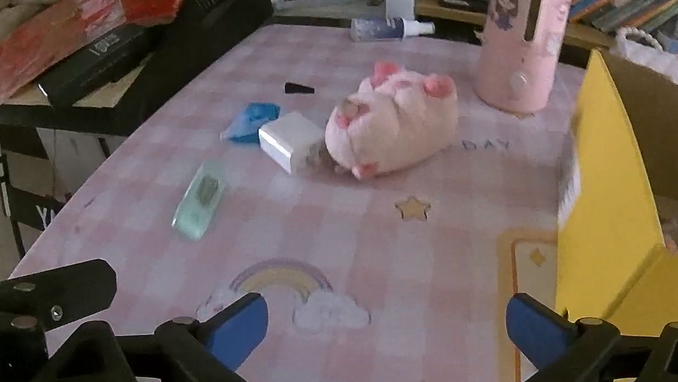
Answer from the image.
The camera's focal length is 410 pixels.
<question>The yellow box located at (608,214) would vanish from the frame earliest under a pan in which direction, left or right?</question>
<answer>left</answer>
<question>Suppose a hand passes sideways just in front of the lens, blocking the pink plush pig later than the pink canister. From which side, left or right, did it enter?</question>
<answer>right</answer>
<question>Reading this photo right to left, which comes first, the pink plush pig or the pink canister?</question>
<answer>the pink canister</answer>
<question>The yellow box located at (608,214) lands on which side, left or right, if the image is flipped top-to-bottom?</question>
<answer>right</answer>
